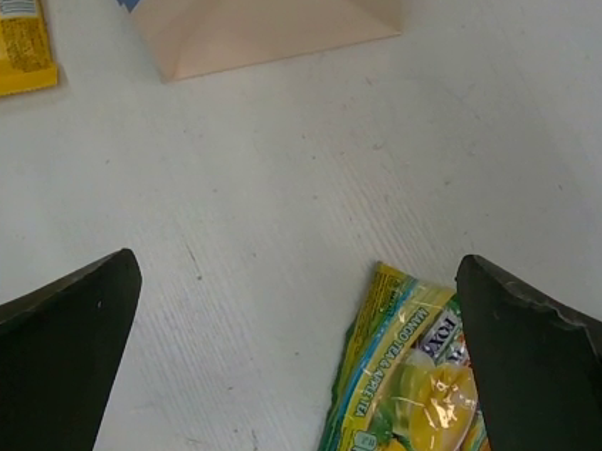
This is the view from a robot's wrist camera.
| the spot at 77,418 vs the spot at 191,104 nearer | the spot at 77,418 |
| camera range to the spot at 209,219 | 33.7 cm |
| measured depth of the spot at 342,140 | 33.7 cm |
